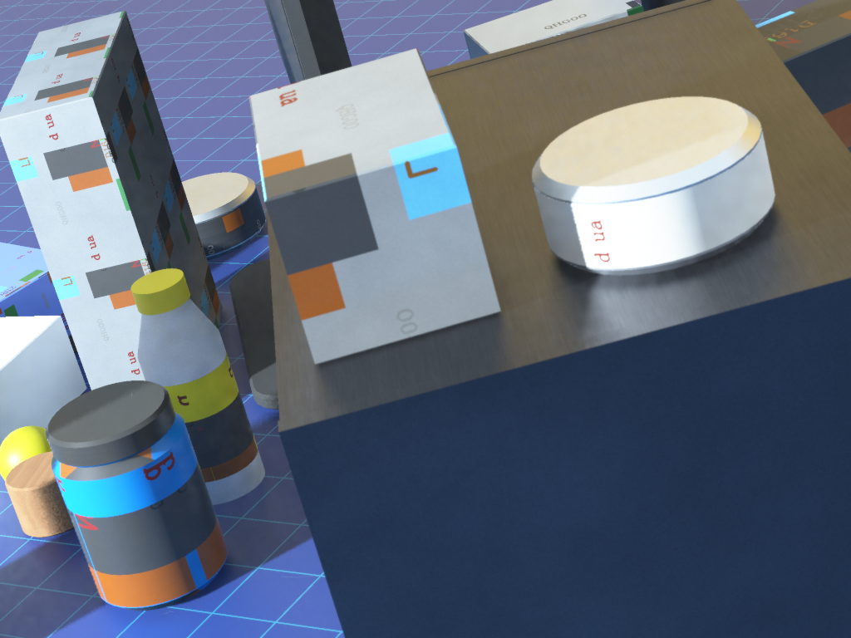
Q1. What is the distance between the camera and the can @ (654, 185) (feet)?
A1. Roughly 2.6 feet.

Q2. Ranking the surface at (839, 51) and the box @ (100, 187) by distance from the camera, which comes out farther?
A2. The box @ (100, 187), it's more distant.

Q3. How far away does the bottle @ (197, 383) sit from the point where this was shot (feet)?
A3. Estimated at 4.1 feet.

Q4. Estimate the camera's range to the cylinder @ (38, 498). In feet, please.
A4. 4.2 feet, roughly.

